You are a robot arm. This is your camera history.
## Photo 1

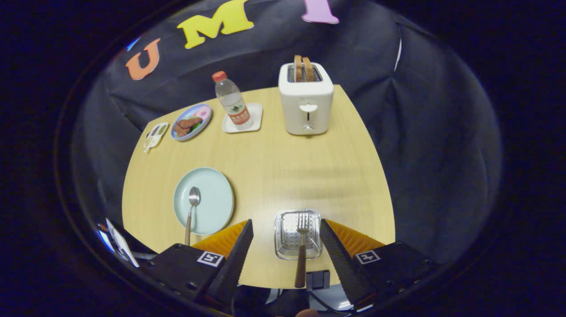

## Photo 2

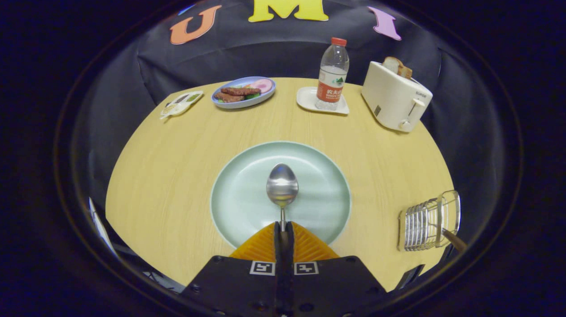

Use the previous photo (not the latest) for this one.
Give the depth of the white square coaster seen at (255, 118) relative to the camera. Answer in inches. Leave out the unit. 18.7
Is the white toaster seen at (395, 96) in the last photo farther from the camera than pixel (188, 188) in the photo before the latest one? no
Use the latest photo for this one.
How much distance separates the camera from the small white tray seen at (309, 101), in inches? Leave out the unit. 15.0
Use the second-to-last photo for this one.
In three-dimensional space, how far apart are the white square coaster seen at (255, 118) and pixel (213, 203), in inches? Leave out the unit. 13.3
